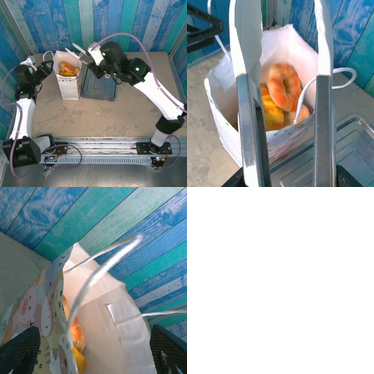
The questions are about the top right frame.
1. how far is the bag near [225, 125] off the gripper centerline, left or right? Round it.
left by 9 cm
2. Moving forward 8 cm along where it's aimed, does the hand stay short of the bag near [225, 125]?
yes
